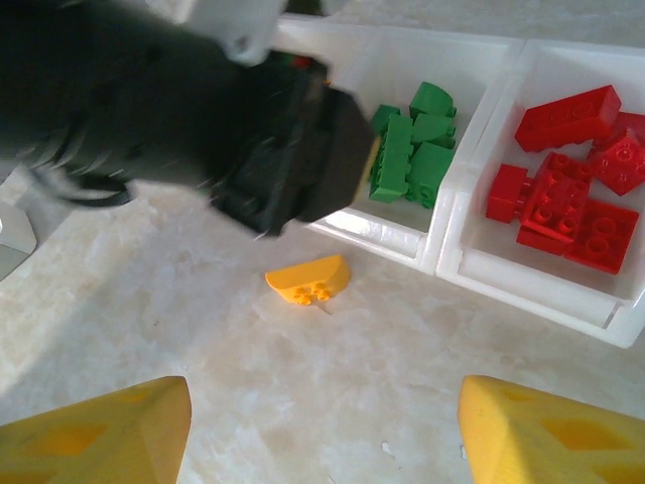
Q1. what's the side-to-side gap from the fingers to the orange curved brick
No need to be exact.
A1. 1 centimeter left

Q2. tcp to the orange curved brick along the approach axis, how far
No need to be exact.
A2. 20 centimeters

